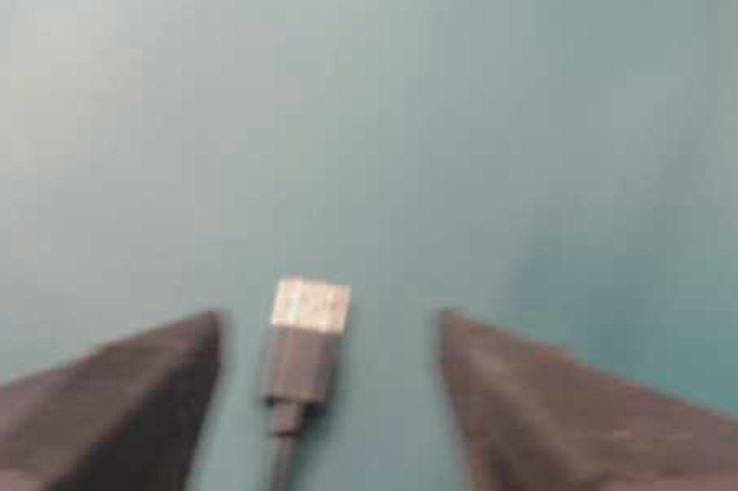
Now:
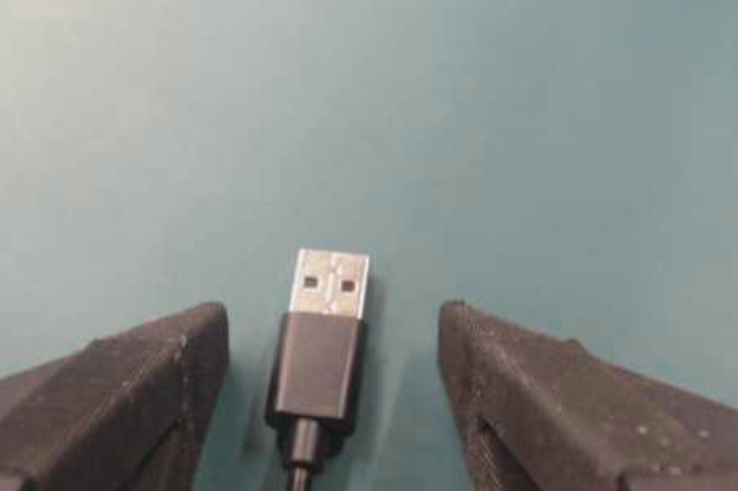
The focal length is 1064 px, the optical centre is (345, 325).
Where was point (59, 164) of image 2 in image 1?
[99, 265]
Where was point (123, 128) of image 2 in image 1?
[148, 241]
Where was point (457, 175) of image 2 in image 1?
[394, 291]
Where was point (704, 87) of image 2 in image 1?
[577, 236]
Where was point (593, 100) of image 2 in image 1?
[496, 241]
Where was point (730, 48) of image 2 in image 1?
[598, 209]
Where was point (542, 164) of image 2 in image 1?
[456, 286]
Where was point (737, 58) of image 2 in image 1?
[602, 216]
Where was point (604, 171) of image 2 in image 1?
[501, 294]
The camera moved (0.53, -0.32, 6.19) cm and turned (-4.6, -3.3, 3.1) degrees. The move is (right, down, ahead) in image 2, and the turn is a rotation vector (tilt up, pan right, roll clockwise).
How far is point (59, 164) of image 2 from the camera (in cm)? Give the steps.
Match in image 1: (99, 265)
Lens distortion: small
Without the rotation = (99, 265) rotated by (4.6, 3.3, -3.1) degrees = (156, 192)
Shift in x = 156 - 59 = 97 px
Pixels from centre = 156 - 345 = -189 px
Depth = (focal length * move right - pixels from centre * move ahead) / shift = (1064 * 0.53 - (-189) * 6.19) / 97 = (563.92 - (-1169.91)) / 97 = 1733.83 / 97 = 17.9 cm
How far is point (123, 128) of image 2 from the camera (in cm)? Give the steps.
Match in image 1: (148, 241)
Lens distortion: small
Without the rotation = (148, 241) rotated by (4.6, 3.3, -3.1) degrees = (203, 165)
Shift in x = 203 - 123 = 80 px
Pixels from centre = 203 - 345 = -142 px
Depth = (focal length * move right - pixels from centre * move ahead) / shift = (1064 * 0.53 - (-142) * 6.19) / 80 = (563.92 - (-878.98)) / 80 = 1442.9 / 80 = 18.0 cm
